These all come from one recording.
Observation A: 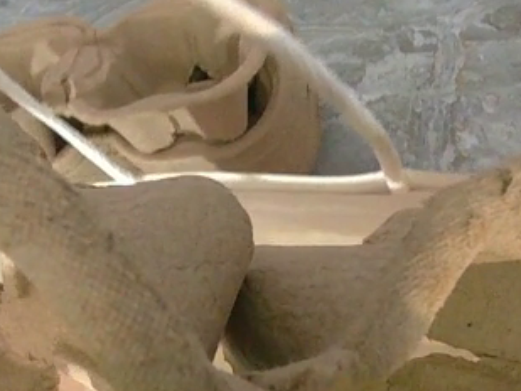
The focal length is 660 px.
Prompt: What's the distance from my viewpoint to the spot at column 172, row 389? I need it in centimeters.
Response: I'd estimate 7.1 cm.

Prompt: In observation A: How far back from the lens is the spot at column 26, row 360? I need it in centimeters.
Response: Maybe 12.7 cm.

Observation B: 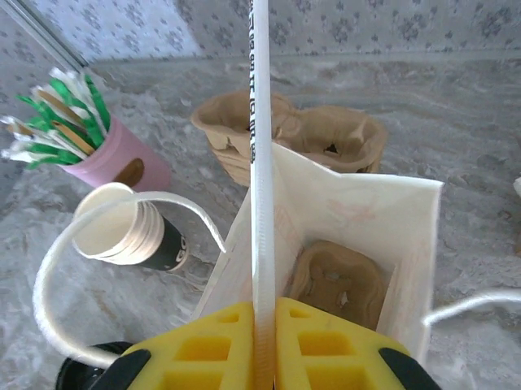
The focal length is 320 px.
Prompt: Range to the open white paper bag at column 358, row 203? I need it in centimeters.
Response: Around 21.7 cm.

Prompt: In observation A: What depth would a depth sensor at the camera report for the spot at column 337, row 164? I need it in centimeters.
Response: It's 44.3 cm away.

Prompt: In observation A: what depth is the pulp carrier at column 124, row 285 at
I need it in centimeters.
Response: Approximately 7.0 cm.

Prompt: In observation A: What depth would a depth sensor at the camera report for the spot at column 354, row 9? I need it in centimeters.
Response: The camera is 47.8 cm from the spot at column 354, row 9.

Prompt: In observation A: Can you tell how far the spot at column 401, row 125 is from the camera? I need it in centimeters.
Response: Its depth is about 43.6 cm.

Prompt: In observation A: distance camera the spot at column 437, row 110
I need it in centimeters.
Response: About 43.1 cm.

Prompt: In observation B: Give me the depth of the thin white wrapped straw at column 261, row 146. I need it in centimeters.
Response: Close to 8.7 cm.

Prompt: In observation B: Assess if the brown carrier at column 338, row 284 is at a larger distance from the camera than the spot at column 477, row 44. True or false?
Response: False

